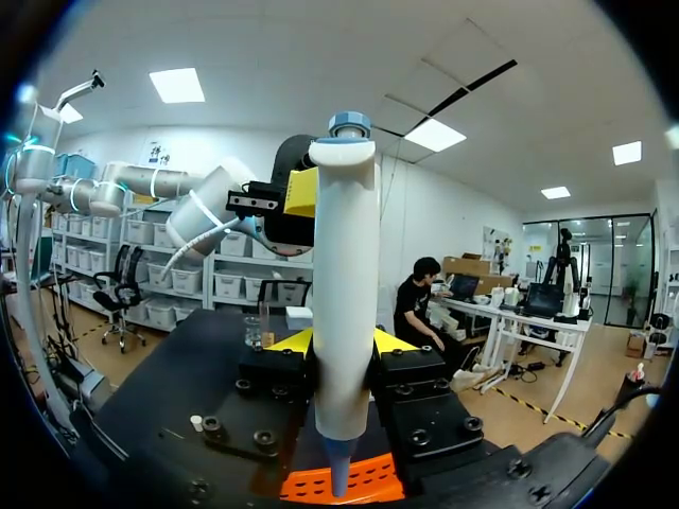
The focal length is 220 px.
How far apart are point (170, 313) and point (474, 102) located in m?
3.701

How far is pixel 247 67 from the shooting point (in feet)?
4.537

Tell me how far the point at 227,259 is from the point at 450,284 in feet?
7.815

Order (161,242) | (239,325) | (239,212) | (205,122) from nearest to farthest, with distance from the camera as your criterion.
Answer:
(239,212)
(239,325)
(161,242)
(205,122)

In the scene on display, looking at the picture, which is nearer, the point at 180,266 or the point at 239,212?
the point at 239,212

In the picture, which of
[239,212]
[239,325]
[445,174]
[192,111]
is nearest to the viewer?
[239,212]

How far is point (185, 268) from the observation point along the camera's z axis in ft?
6.317

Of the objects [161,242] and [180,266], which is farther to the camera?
[180,266]

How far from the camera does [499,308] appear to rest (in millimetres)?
1456

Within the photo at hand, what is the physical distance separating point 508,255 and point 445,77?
4.393 meters

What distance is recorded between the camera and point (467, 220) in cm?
368.2

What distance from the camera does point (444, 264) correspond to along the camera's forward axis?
334.9 cm

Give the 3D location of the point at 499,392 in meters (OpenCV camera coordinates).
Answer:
(1.351, 1.264, 1.279)

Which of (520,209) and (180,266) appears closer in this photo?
(180,266)

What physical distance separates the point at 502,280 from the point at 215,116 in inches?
186.96

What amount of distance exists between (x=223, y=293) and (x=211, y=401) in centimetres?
187.1

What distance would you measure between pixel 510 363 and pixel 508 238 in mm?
3725

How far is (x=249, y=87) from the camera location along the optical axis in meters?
1.691

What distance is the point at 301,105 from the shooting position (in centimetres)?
207.4

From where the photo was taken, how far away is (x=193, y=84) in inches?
55.52

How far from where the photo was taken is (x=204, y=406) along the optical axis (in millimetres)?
289

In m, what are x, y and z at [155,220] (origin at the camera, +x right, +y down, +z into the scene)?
(-2.309, -0.339, 2.006)

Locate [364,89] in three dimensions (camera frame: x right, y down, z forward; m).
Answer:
(0.195, -1.505, 1.741)
